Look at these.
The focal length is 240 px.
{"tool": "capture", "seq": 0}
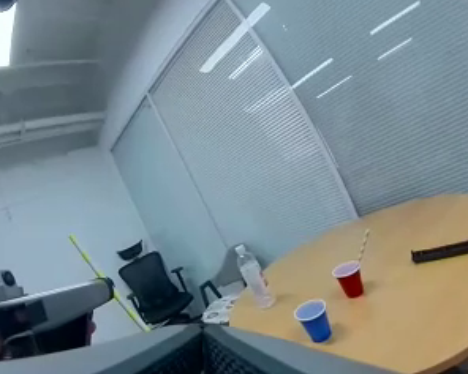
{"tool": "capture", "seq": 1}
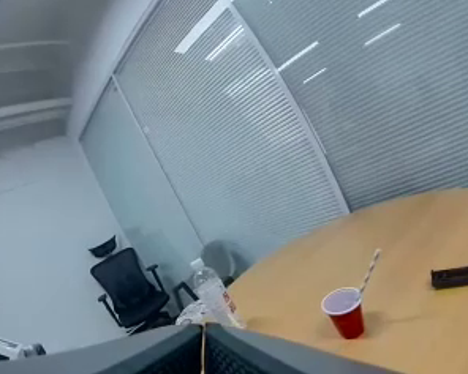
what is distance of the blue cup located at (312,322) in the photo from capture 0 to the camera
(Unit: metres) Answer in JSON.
{"value_m": 0.45}
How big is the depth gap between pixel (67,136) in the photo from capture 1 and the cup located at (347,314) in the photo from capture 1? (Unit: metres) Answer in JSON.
{"value_m": 2.11}
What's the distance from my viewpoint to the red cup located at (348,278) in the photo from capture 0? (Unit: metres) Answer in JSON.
{"value_m": 0.56}
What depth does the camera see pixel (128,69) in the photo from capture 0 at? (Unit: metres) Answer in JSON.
{"value_m": 2.18}
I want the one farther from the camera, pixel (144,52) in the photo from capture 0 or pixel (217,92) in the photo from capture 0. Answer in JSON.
{"value": "pixel (144,52) in the photo from capture 0"}
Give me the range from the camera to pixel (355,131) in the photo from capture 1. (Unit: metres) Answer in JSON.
{"value_m": 1.04}
